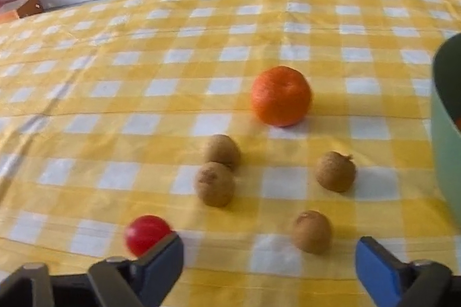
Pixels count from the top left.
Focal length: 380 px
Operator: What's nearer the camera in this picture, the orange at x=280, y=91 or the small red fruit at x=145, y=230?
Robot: the small red fruit
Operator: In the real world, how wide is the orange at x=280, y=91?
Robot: 4.6cm
